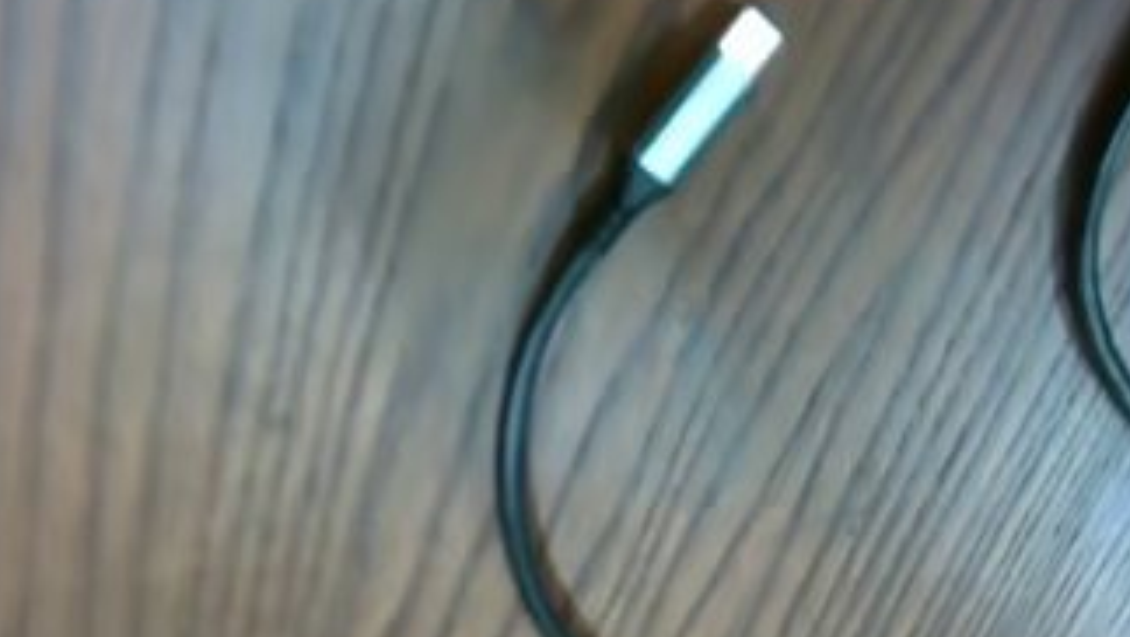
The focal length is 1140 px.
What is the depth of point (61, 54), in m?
0.169
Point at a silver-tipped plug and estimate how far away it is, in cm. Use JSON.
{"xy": [715, 92], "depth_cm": 17.2}
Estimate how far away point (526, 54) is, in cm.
17.0
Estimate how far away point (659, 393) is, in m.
0.195
